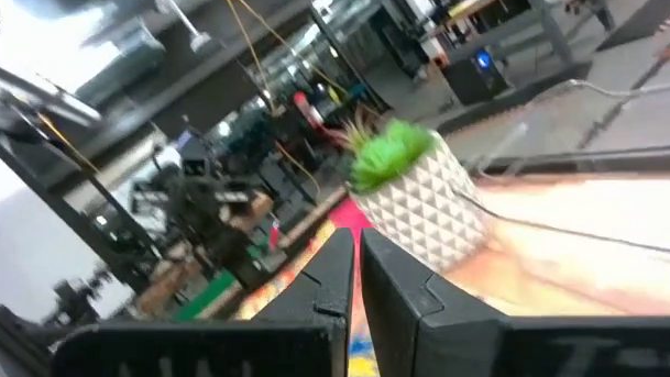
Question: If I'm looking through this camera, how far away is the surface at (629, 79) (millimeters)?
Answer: 2272mm

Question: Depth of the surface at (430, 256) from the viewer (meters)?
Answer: 0.406m

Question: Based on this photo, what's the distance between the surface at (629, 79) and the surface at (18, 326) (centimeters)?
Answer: 307.5cm

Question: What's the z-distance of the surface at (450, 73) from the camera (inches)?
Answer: 149.7in

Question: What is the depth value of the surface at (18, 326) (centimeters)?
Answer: 60.7cm

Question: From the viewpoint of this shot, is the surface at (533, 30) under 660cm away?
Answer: Yes

